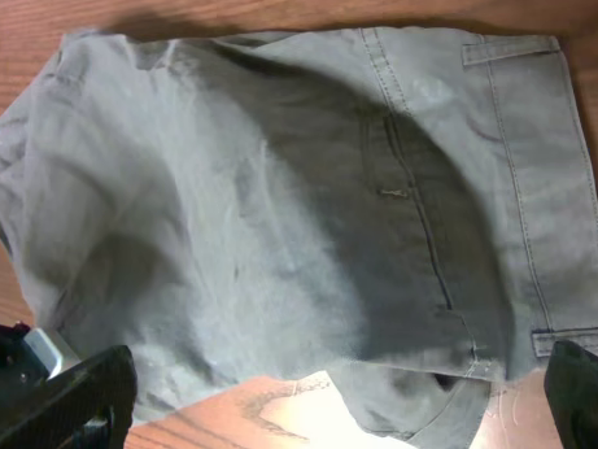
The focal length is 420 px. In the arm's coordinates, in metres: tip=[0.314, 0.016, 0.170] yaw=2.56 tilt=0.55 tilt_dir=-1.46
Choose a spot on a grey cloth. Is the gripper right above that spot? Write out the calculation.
Grey cloth: pixel (287, 205)
Where the gripper would land: (410, 307)
Gap right in the picture ~ -0.054 m
Gap up in the picture ~ 0.041 m
Picture right, in the arm's axes = (cos(yaw), sin(yaw)) = (cos(2.56), sin(2.56)) = (-0.836, 0.549)
Picture up, in the arm's axes = (-sin(yaw), cos(yaw)) = (-0.549, -0.836)
Move = gap right * picture right + gap up * picture up = -0.054 * (-0.836, 0.549) + 0.041 * (-0.549, -0.836) = (0.023, -0.064) m
Target = tip + move = (0.314, 0.016) + (0.023, -0.064) = (0.337, -0.048) m
Length of the move = sqrt(0.023**2 + (-0.064)**2) = 0.068 m
Lined up (within 0.02 m)? 0.068 >= 0.02, so no
